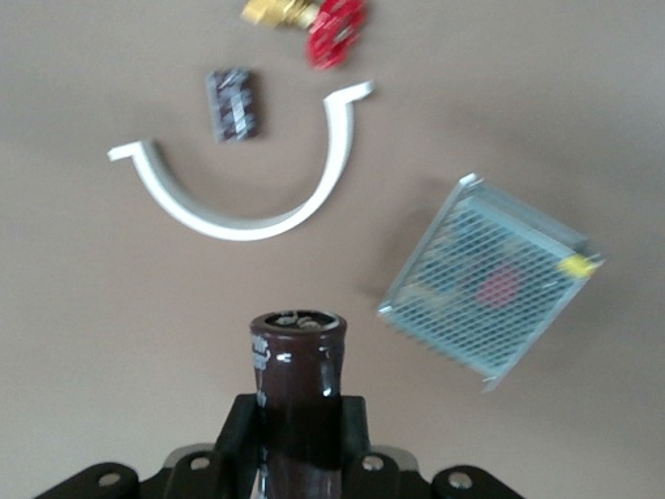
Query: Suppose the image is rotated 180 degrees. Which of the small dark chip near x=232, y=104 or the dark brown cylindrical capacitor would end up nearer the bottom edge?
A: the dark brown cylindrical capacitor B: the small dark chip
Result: B
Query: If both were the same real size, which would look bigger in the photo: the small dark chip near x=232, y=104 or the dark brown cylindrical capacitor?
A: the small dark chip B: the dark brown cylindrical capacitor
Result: B
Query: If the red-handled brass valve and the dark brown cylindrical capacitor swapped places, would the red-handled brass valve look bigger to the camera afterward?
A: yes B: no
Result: A
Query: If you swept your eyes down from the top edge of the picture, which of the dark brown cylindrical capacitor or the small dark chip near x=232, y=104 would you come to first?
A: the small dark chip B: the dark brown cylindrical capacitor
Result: A
